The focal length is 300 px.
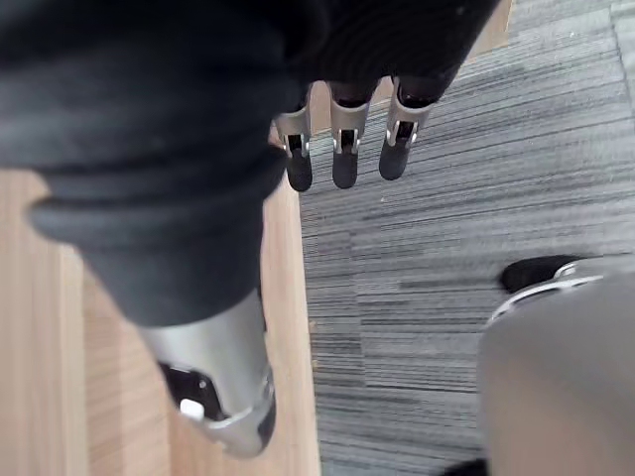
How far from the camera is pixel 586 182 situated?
0.463m

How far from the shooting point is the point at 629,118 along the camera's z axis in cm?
44.1

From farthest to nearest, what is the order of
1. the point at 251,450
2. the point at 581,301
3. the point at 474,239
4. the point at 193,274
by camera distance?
the point at 474,239, the point at 581,301, the point at 251,450, the point at 193,274

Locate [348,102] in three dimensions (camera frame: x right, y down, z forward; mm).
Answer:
(18, -65, 133)

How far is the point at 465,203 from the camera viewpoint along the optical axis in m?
0.535

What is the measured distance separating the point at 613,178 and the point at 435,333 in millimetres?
365

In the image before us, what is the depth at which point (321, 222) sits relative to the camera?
65.3 cm

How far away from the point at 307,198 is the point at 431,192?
0.256m

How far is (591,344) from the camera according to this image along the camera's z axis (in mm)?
128

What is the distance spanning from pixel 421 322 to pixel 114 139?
590 mm

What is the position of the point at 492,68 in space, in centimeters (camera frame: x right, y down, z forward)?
(32.2, -31.4, 52.3)

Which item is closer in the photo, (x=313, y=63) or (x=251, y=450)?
(x=313, y=63)

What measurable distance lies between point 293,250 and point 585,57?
59.4cm

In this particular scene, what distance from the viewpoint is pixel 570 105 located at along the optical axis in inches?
18.69

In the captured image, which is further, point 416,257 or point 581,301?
point 416,257

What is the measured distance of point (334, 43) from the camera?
6.7 centimetres

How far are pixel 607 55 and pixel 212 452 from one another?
3.374 feet

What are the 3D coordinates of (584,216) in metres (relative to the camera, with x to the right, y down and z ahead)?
(0.429, -0.050, 0.463)

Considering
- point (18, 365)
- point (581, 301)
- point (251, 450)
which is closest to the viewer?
point (251, 450)

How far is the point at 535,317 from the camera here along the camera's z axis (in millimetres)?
161

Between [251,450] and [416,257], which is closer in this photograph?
[251,450]

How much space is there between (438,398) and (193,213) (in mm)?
620

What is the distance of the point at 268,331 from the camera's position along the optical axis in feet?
2.083
